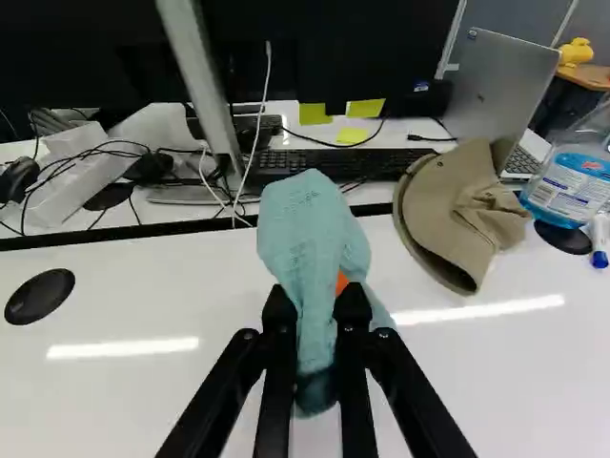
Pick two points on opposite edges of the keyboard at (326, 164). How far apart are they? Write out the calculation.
Actual span: about 33.9 cm
Edge pixels: (251, 168), (414, 161)
Apparent span = sqrt((414 - 251)^2 + (168 - 161)^2) = 163 px
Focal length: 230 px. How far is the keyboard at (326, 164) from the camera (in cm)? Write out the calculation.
Depth = focal length * actual span / apparent span = 230 * 33.9 / 163 = 47.8 cm
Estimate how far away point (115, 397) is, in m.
0.23
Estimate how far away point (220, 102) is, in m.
0.33
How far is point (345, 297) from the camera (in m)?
0.13
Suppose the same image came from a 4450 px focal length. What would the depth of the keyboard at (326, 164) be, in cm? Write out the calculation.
Depth = focal length * actual span / apparent span = 4450 * 33.9 / 163 = 925.5 cm
